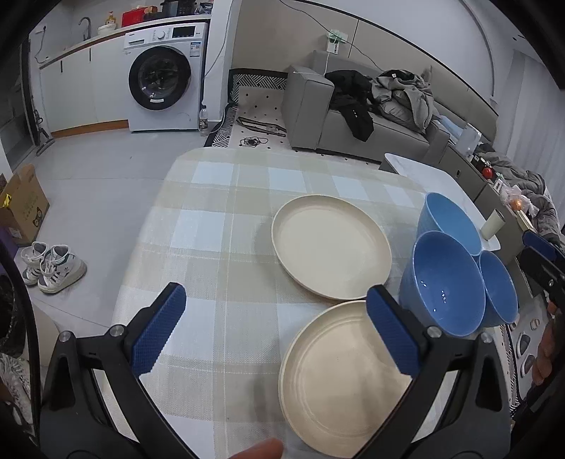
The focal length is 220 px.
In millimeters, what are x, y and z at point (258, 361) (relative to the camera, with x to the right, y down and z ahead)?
(-17, 178, 235)

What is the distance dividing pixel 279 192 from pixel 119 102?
7.575 feet

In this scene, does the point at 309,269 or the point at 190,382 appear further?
the point at 309,269

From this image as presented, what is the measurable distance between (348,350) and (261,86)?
100.65 inches

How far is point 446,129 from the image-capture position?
1634mm

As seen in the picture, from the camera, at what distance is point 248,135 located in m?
1.890

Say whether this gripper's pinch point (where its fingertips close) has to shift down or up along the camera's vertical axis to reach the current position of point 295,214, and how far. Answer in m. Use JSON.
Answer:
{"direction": "up", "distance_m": 0.051}

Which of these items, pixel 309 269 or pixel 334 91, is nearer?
pixel 309 269

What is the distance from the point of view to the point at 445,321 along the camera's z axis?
0.270 m

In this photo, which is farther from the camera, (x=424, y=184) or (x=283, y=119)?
(x=283, y=119)

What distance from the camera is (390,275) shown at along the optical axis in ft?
1.191

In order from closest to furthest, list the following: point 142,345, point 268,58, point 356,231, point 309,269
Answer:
point 142,345, point 309,269, point 356,231, point 268,58

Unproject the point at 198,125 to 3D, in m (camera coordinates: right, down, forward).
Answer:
(-0.687, -0.914, 1.828)

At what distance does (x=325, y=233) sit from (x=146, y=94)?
205.1 centimetres

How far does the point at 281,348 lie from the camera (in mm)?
252

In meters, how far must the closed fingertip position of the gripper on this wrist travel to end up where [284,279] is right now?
0.207

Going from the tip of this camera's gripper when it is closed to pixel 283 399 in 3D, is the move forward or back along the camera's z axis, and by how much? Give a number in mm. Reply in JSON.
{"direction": "forward", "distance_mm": 56}

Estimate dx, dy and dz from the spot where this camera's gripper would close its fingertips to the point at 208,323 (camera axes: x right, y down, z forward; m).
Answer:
(-0.084, 0.102, 0.130)

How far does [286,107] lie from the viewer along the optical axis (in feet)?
6.525

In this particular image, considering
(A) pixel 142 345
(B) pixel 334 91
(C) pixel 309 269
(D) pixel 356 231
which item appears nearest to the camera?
(A) pixel 142 345

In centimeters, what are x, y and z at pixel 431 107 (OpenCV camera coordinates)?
(166.6, -118.9, 156.4)

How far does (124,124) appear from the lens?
1827mm

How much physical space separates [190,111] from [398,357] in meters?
2.121

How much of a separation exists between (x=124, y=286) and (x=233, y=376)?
205 mm

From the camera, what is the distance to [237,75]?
79.55 inches

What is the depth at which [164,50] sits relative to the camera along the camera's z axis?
1.240m

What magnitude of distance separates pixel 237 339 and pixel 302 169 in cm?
44.5
